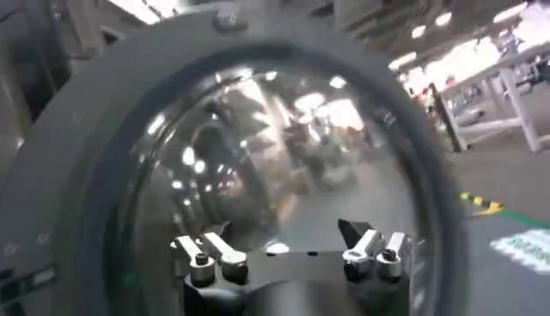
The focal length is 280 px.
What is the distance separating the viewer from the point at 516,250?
1.097 m

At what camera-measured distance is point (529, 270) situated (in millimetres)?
948

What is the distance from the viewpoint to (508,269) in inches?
39.59

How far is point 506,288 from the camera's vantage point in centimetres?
91.0

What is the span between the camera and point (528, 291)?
2.830ft

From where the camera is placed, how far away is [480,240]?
1293 mm
